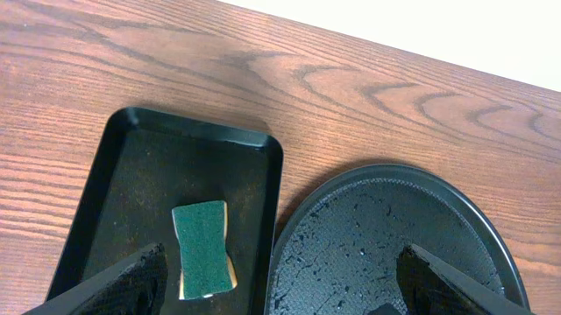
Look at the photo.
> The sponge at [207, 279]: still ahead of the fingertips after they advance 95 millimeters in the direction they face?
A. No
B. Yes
B
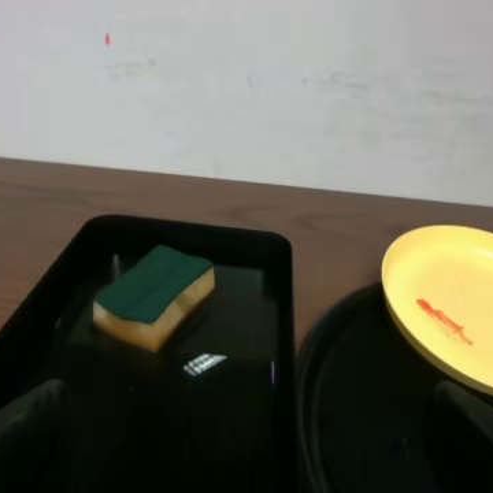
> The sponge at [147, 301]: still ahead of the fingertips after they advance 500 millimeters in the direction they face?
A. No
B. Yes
A
